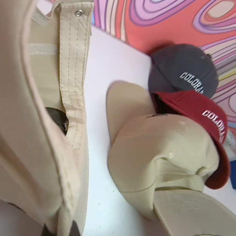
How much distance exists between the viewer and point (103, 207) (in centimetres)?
28.4

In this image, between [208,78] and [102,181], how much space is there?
0.416m

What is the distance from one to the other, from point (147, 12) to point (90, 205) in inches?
18.46

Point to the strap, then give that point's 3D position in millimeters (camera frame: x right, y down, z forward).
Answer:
(75, 64), at (-46, -55, 218)

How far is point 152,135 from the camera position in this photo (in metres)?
0.317

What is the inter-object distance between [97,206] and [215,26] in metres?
0.622

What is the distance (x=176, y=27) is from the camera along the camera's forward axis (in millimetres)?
640

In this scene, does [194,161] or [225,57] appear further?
[225,57]

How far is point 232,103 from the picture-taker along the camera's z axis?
34.21 inches

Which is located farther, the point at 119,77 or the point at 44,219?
the point at 119,77

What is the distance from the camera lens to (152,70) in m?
0.614

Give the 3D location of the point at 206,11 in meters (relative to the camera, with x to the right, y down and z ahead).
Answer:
(0.216, -0.261, 0.623)

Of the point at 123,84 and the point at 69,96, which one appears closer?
the point at 69,96

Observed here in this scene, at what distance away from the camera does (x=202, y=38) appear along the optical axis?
723 millimetres

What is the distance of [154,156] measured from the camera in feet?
0.973

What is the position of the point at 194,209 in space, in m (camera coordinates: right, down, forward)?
(0.114, 0.137, 0.376)

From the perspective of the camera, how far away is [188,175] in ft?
1.139

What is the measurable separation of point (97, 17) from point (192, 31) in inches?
11.99
